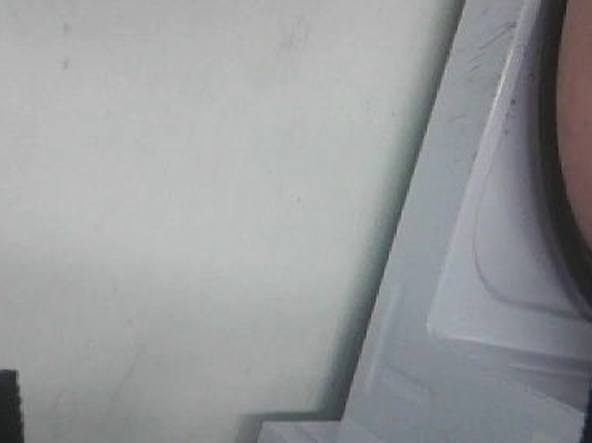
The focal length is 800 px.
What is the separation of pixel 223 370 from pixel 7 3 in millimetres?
141

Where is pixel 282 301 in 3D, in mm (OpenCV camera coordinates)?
(-5, 30, 295)

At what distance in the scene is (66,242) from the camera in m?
0.247

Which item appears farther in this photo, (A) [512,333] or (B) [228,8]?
(A) [512,333]

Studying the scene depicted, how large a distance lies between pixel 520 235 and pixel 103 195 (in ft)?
0.474

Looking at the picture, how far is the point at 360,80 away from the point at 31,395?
0.513 feet

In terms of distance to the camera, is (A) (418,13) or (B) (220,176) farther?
(A) (418,13)

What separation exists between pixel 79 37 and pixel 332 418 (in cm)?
17.3

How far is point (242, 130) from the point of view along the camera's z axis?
0.272m

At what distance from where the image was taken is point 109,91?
9.63 inches

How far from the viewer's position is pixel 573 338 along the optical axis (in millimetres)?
312

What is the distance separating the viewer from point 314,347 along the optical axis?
0.306m

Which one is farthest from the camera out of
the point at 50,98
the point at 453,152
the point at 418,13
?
the point at 418,13

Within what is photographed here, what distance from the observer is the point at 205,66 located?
10.23 inches

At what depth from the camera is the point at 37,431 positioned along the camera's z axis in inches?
10.00

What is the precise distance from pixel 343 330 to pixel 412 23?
0.120m

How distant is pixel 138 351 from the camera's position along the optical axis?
0.267 metres

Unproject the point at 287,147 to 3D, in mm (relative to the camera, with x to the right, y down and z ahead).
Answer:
(-3, -26, 283)

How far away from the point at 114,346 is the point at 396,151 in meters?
0.128

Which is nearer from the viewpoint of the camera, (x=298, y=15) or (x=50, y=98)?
(x=50, y=98)

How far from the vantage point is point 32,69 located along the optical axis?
0.759 feet

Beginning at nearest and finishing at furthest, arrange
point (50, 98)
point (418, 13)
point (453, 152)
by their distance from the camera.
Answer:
point (50, 98) → point (453, 152) → point (418, 13)

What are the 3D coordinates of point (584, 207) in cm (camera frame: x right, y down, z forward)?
(9.4, -0.5, 25.9)
